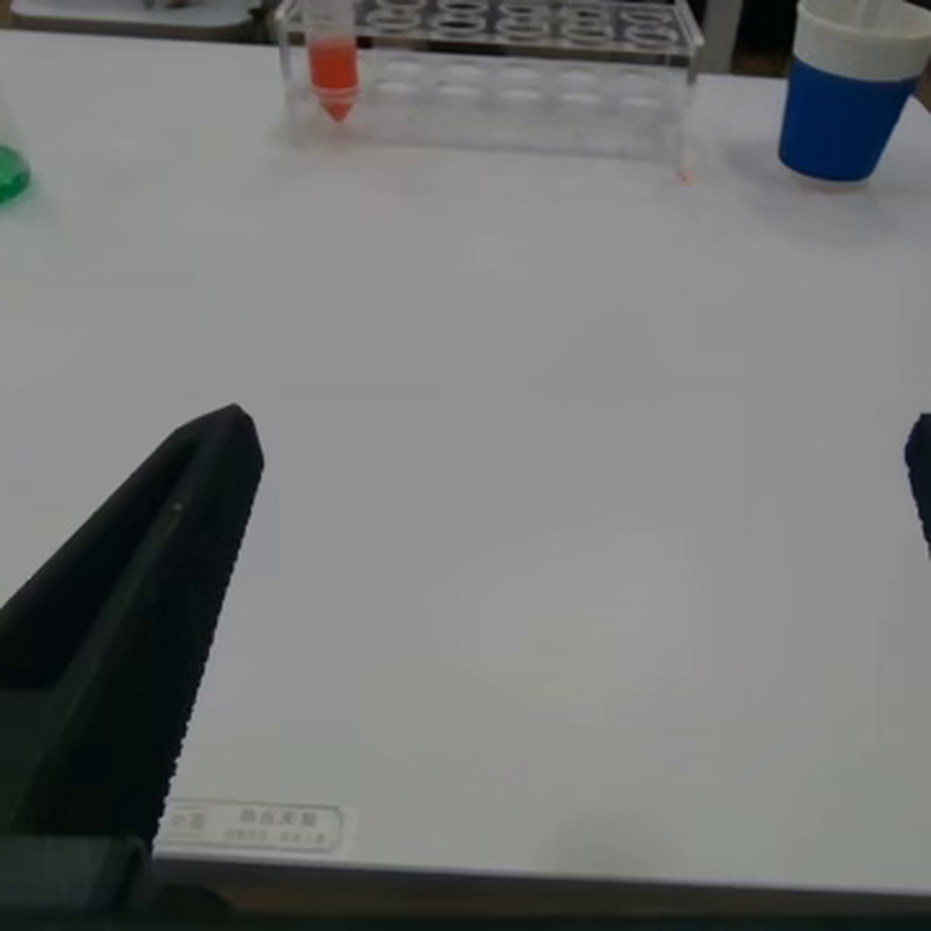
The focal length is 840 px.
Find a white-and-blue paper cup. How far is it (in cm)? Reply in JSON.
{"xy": [857, 63], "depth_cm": 44.0}
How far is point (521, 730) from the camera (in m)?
0.240
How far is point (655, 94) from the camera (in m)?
0.528
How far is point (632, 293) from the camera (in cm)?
40.9
